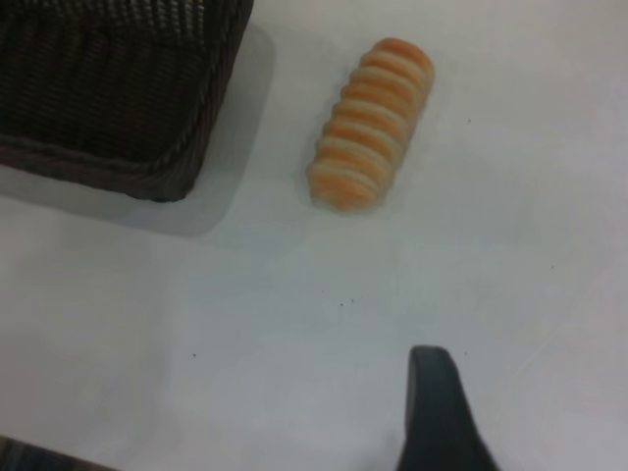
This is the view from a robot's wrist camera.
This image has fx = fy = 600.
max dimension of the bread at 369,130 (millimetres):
138
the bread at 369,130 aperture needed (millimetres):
61
